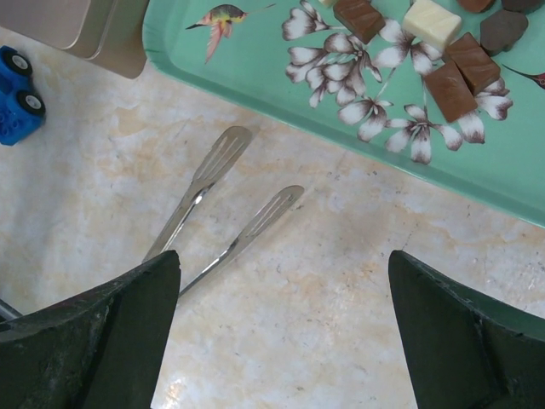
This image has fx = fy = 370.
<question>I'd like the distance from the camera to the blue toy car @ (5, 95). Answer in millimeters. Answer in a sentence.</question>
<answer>Seen from the camera, the blue toy car @ (5, 95) lies at a depth of 385 mm.</answer>
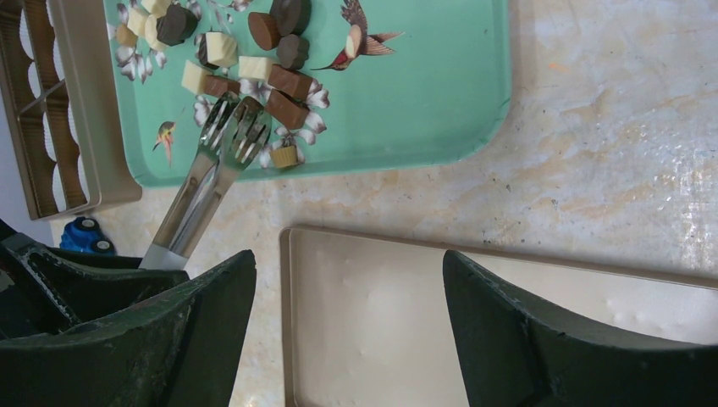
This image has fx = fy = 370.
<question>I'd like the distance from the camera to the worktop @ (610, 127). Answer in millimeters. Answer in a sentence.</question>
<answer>Seen from the camera, the worktop @ (610, 127) lies at a depth of 214 mm.</answer>
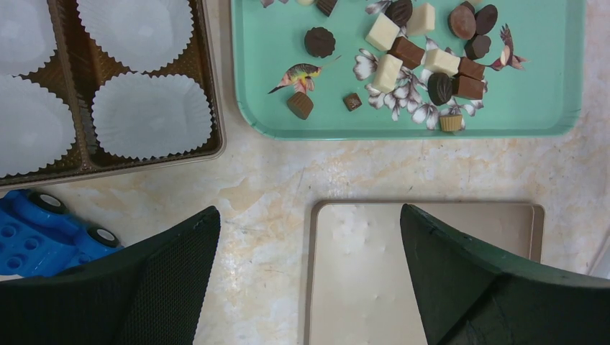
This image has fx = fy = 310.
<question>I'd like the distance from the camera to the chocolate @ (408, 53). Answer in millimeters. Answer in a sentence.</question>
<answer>Seen from the camera, the chocolate @ (408, 53) lies at a depth of 324 mm.</answer>
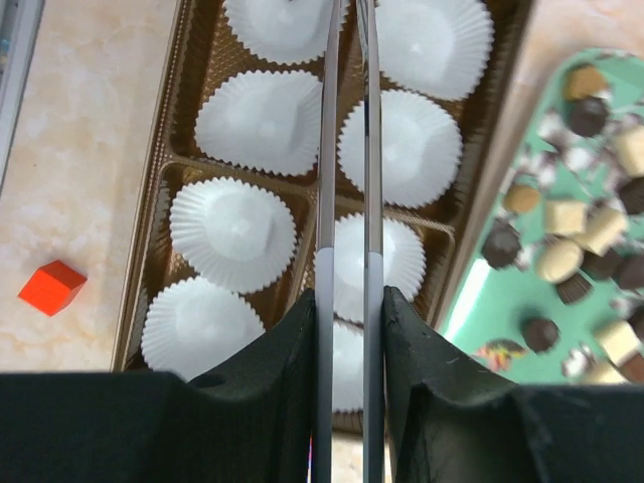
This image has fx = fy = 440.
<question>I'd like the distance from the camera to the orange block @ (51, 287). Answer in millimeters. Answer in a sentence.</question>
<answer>Seen from the camera, the orange block @ (51, 287) lies at a depth of 300 mm.</answer>
